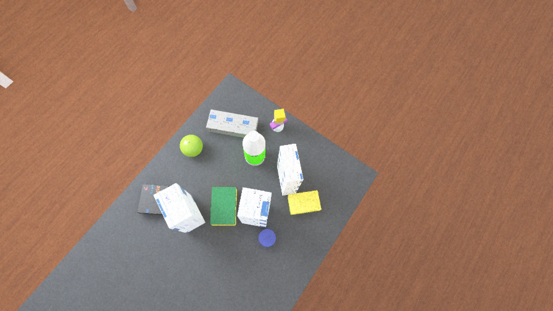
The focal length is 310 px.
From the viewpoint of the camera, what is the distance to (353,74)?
6.984ft

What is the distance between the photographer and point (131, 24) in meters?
2.171

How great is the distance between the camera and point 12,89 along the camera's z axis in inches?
78.34

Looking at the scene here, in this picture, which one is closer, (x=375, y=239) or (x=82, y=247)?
(x=82, y=247)

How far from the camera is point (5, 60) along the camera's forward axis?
2050 millimetres

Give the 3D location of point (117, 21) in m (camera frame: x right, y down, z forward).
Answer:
(-1.099, -0.929, 2.175)

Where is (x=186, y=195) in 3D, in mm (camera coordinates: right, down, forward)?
(-234, 105, 815)

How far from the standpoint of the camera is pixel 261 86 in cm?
207.3

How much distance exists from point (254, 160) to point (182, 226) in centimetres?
26.7

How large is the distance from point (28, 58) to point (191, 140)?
1.883 m

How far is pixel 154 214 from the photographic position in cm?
90.7

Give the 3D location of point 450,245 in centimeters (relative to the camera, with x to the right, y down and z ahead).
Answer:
(100.7, 52.2, 181.6)

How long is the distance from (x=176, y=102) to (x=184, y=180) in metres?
1.195

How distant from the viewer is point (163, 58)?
2.103 meters

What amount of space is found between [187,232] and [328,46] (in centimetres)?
172.9

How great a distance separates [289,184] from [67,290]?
66.2cm

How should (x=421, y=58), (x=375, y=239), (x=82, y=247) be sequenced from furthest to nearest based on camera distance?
(x=421, y=58) → (x=375, y=239) → (x=82, y=247)

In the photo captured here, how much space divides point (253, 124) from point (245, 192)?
29.1cm

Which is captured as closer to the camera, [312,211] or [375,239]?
[312,211]

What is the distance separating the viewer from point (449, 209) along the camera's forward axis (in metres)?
1.879

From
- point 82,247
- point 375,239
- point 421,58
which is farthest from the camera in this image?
point 421,58

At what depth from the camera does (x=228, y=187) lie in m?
0.911
